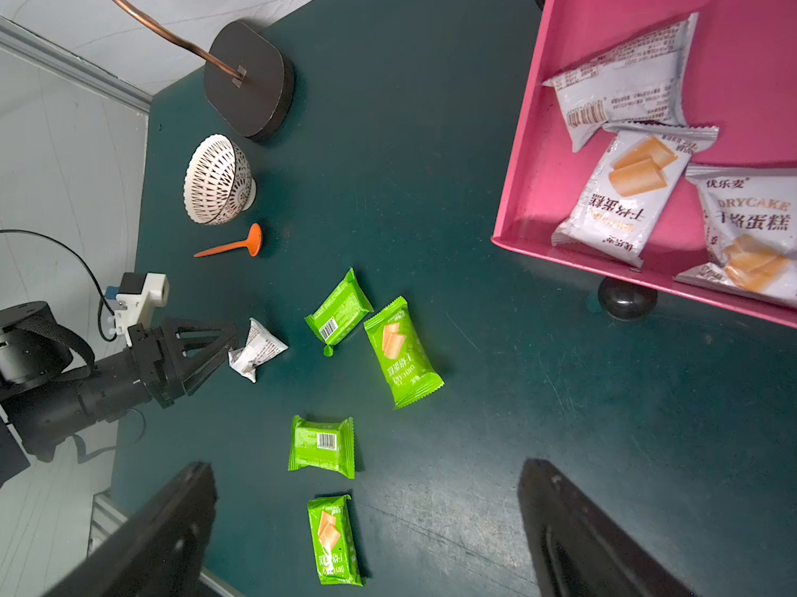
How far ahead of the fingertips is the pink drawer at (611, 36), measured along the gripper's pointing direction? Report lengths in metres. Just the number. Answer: 0.202
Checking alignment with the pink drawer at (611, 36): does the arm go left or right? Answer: right
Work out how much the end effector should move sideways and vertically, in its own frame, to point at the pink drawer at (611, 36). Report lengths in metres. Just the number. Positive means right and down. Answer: (0.156, -0.117)
